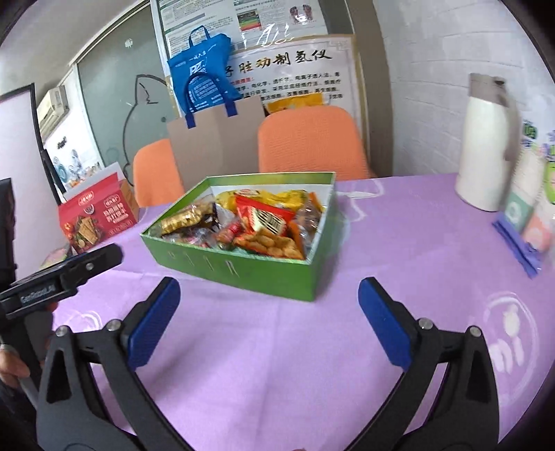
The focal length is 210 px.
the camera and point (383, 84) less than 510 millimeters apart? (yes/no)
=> no
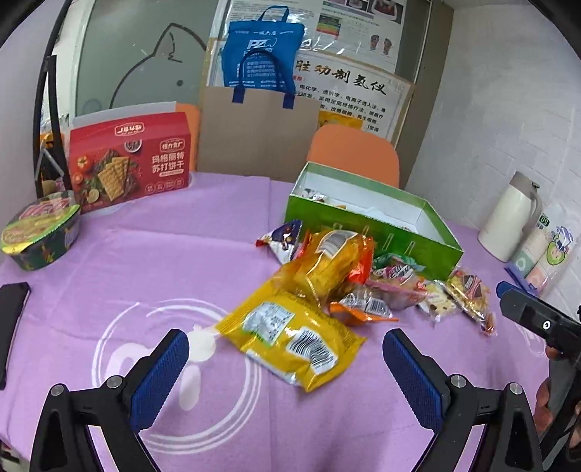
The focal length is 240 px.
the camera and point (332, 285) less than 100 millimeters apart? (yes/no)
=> no
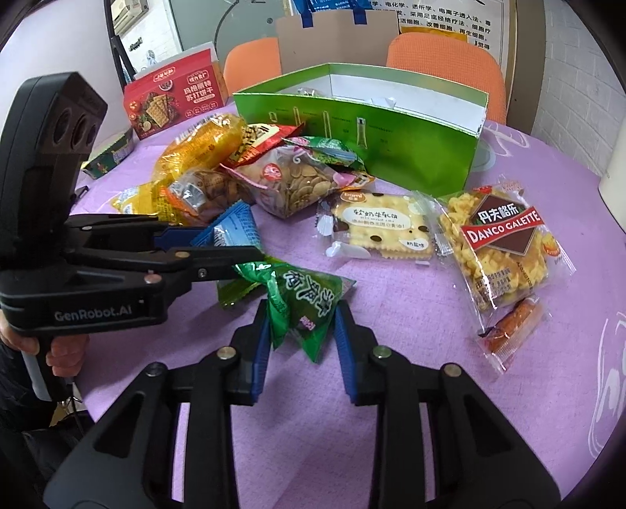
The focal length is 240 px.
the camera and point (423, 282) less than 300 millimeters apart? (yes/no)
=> yes
